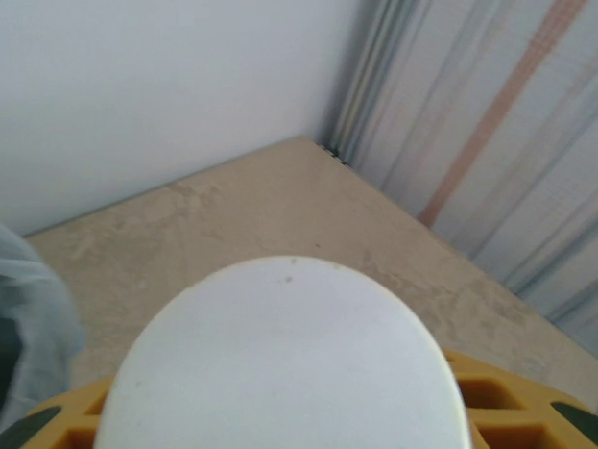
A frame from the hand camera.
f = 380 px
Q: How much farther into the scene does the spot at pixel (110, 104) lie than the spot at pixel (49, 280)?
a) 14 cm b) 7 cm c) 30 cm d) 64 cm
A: c) 30 cm
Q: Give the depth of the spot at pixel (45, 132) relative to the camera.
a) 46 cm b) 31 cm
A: a) 46 cm
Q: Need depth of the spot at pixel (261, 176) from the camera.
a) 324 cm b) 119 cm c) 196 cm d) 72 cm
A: d) 72 cm
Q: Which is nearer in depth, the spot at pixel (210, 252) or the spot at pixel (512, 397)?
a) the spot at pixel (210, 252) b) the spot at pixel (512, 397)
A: b) the spot at pixel (512, 397)
